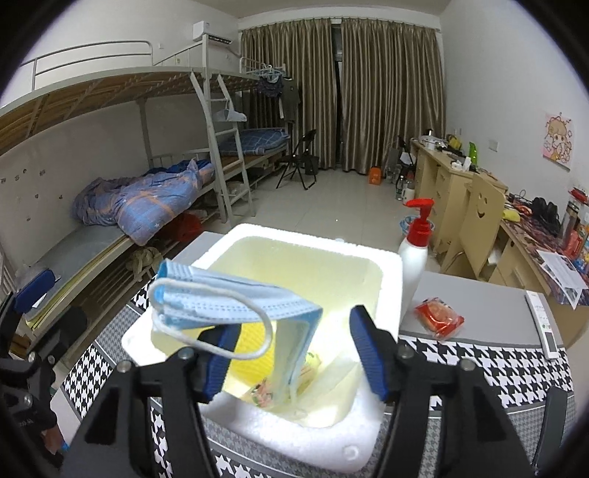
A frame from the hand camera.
1. Let me know the depth of pixel x=143, y=343. (Unit: centimeters) Tell me briefly.
About 11.9 cm from the camera.
2. Tell me: pixel x=241, y=177 or pixel x=291, y=233, which is nearer the camera? Tell me briefly.
Pixel x=291, y=233.
3. How far into the scene is pixel x=412, y=243, counting from the camera (centimeters)? Answer in a sentence.
Pixel x=412, y=243 sits about 23.2 cm away.
4. Looking from the camera, how much further away is pixel x=268, y=170 than pixel x=395, y=255 (centimeters)? Tell me briefly.
Looks like 293.5 cm.
